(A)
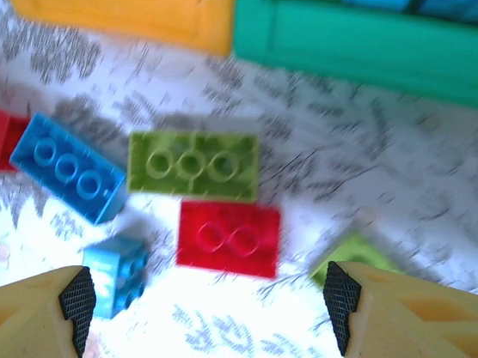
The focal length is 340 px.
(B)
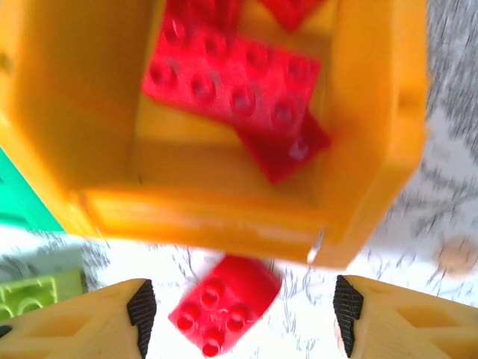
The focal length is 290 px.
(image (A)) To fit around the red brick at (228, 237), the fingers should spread 3cm.
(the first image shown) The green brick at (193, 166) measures 3cm across.
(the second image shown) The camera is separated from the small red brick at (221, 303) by 13cm.
